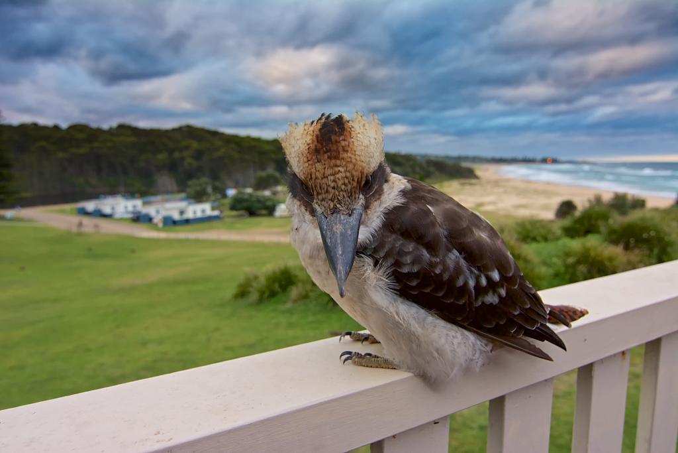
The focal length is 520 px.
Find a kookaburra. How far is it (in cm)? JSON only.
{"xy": [404, 256], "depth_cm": 39.8}
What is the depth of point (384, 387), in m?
0.367
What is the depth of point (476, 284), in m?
0.416
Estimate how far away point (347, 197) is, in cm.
37.2
